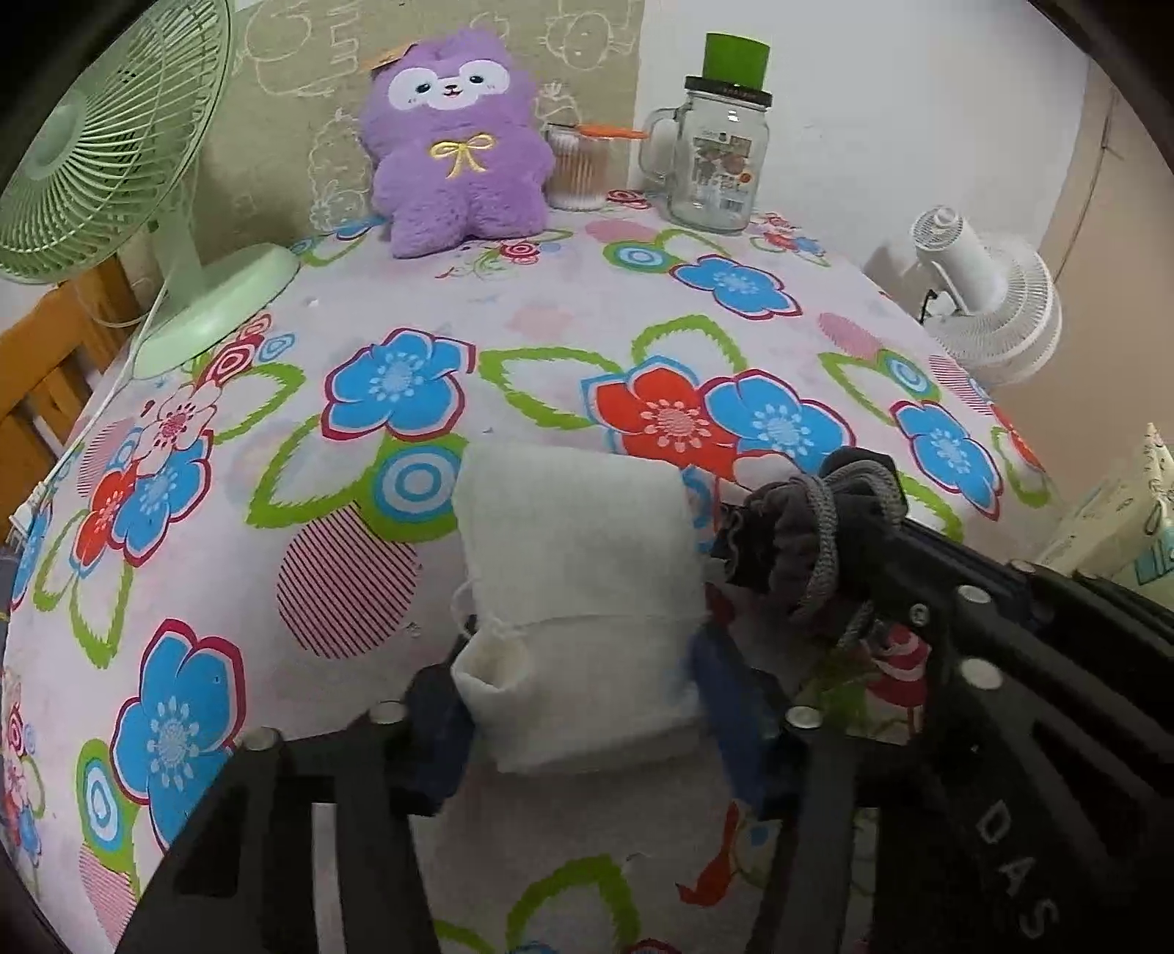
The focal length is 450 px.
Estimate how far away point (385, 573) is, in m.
0.13
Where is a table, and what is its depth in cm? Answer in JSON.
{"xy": [557, 309], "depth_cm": 22.3}
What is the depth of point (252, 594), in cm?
12.3
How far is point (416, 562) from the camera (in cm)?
13.6
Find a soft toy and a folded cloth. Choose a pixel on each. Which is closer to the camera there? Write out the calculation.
Soft toy: at (456, 139), depth ≈ 21.5 cm
Folded cloth: at (579, 587), depth ≈ 10.5 cm
Comparison: 10.5 < 21.5
Closer: folded cloth
